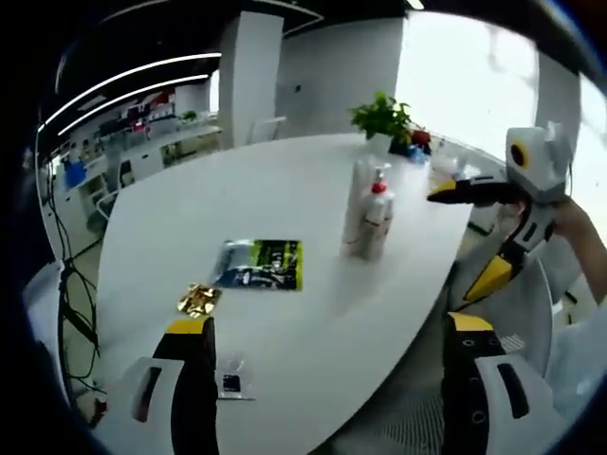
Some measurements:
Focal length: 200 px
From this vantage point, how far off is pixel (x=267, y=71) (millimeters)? 2083mm
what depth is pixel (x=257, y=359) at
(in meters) 0.208m
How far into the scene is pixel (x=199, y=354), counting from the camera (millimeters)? 62mm
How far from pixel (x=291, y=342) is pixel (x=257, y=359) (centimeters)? 5.2cm
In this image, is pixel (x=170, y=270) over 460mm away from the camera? no
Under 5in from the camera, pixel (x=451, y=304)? no
